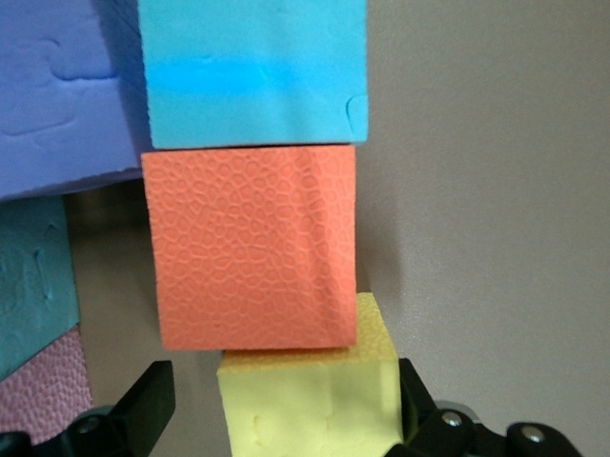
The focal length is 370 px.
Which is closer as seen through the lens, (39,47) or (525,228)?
(39,47)

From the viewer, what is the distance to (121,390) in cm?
18.2

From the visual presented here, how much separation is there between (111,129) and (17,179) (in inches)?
1.25

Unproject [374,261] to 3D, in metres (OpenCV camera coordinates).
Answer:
(0.031, 0.014, 0.170)

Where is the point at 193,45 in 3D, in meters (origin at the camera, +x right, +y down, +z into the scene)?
(-0.031, -0.050, 0.099)

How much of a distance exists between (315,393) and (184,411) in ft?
0.334

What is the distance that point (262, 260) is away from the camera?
106 mm

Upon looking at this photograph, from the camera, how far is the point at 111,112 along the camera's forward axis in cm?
10.4

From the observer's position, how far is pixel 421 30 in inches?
6.00

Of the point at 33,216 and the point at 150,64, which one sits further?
the point at 33,216

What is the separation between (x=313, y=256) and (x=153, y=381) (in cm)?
7.7

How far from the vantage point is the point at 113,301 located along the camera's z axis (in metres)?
0.174

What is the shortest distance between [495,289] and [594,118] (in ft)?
0.282

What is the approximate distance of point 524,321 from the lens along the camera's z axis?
17.5cm

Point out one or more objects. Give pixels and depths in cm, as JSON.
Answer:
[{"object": "yellow cube", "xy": [310, 399], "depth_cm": 11.6}, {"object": "orange cube", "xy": [253, 252], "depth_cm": 10.5}]

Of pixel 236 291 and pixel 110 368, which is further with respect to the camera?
pixel 110 368

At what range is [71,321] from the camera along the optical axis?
16.9 centimetres

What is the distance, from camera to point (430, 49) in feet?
0.504
